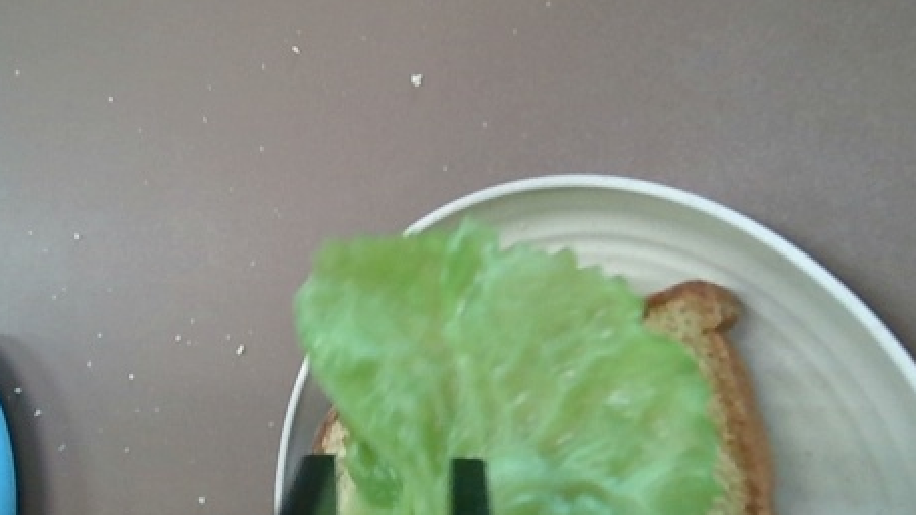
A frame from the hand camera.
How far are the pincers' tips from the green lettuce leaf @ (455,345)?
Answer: 3.6 centimetres
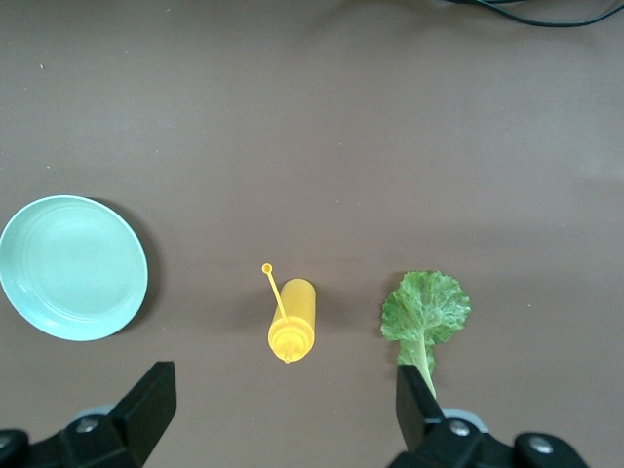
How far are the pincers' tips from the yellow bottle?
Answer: 21.2 centimetres
